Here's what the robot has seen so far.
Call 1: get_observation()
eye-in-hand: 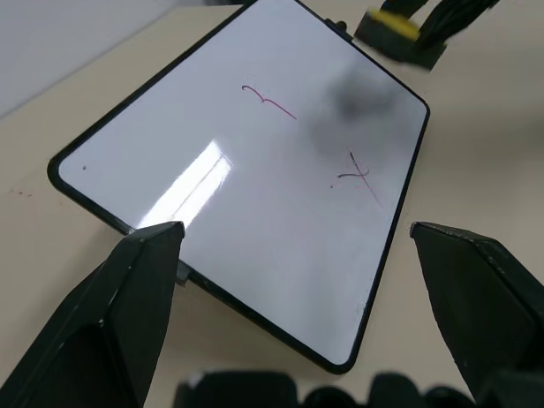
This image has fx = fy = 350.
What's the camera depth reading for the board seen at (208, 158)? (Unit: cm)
22
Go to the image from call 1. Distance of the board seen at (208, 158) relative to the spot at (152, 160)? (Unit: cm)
4
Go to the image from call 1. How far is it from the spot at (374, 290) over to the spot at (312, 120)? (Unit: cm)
14
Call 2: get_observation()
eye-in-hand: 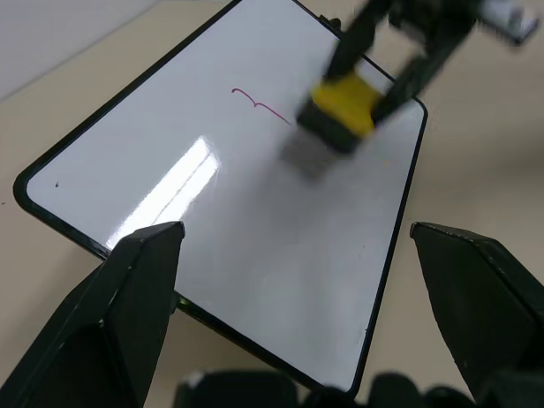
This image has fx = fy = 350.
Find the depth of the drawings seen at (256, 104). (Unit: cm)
25
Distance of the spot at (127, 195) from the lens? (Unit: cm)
18
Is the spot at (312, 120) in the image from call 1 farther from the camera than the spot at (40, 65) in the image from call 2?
no
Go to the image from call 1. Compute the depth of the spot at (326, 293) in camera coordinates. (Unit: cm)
22
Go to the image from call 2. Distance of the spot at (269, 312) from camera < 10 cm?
no
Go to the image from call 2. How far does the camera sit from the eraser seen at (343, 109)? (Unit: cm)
17
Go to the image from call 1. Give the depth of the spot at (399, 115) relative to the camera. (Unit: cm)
33
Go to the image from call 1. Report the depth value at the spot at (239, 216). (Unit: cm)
21
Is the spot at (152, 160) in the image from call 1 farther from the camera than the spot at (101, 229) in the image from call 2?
yes
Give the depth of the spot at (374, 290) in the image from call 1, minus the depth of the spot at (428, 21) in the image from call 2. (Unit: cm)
4
